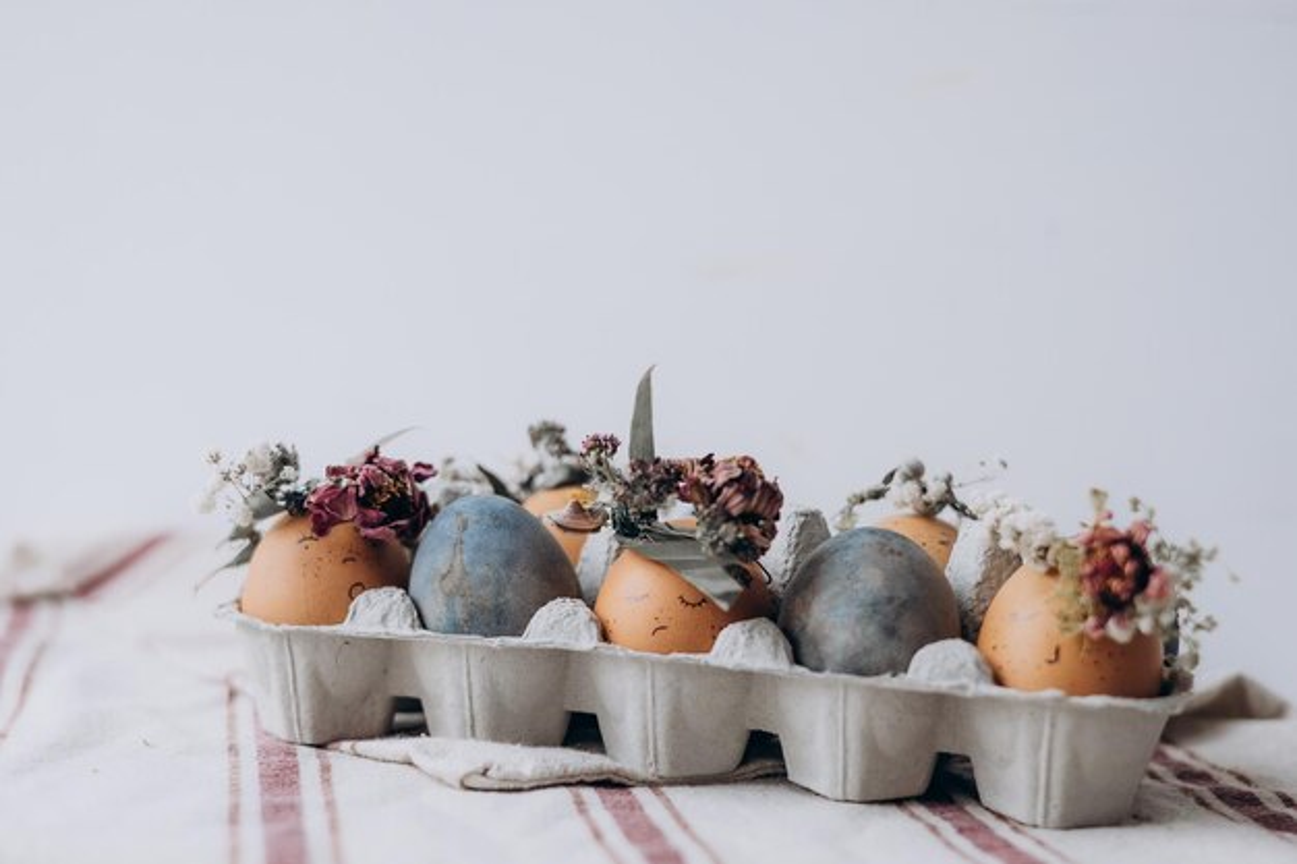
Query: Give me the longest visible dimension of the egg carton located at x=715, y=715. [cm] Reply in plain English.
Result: Estimated 23.4 centimetres.
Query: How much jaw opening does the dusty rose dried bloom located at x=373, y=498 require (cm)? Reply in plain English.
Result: 3.4 centimetres
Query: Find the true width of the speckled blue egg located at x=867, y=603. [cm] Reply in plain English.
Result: Just about 4.4 centimetres.
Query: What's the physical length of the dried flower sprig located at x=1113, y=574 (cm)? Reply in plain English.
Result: It comes to about 6.5 centimetres.
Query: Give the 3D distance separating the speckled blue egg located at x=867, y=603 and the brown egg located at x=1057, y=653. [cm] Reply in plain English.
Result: The distance is about 5.0 centimetres.
